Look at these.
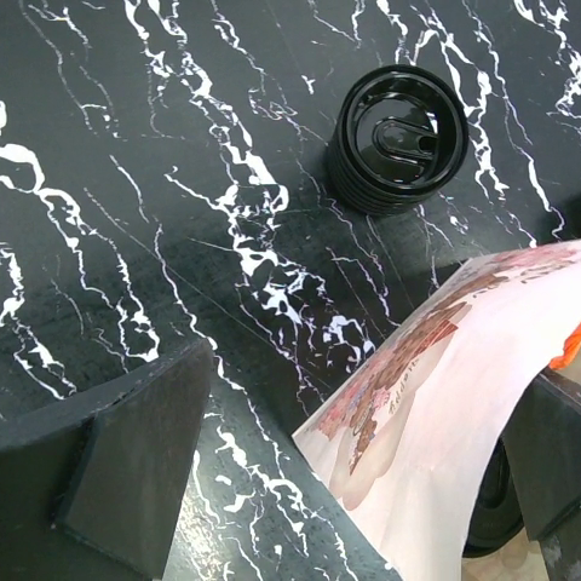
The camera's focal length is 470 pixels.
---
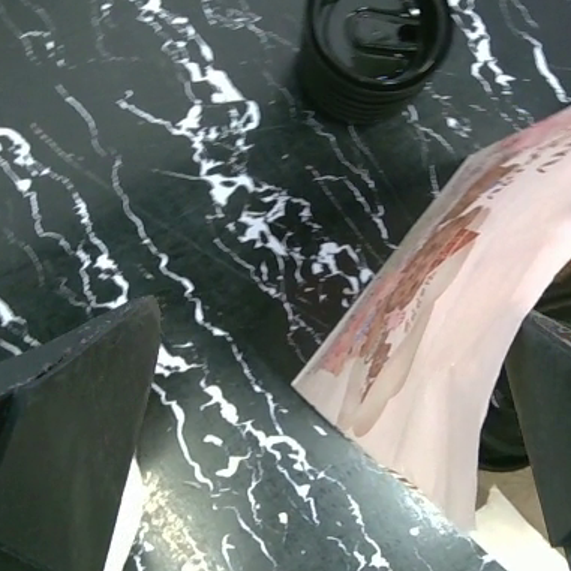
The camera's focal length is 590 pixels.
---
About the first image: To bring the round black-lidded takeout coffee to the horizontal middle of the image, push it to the left.
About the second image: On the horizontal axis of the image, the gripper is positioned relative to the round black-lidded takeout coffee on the left.
